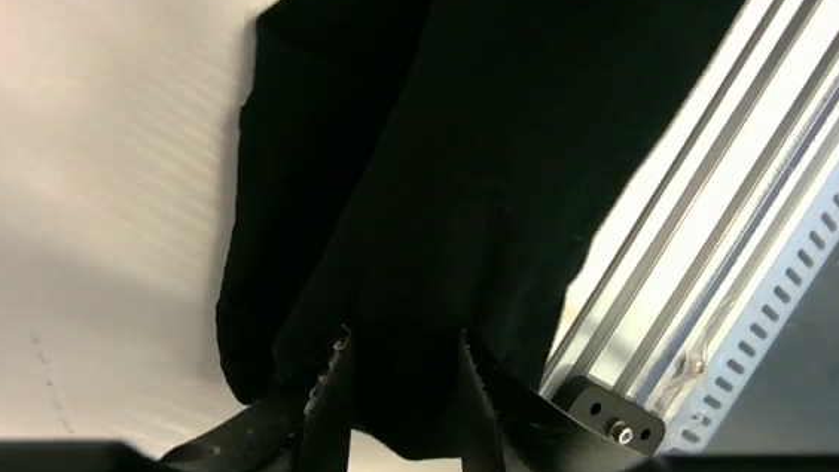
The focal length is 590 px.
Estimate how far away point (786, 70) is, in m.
0.257
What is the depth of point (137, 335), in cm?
17.7
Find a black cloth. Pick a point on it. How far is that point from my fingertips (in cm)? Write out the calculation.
Where the fingertips would meet: at (400, 342), depth ≈ 14.9 cm
Black cloth: at (473, 72), depth ≈ 14.4 cm
Forward = object depth - fingertip depth = 14.4 - 14.9 = -0.5 cm
Right of the fingertips ≈ 1.8 cm
Down from the fingertips ≈ -6.7 cm
Total distance = sqrt(forward^2 + right^2 + down^2) = sqrt((-0.5)^2 + 1.8^2 + (-6.7)^2) = 7.0 cm
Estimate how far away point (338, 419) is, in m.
0.106
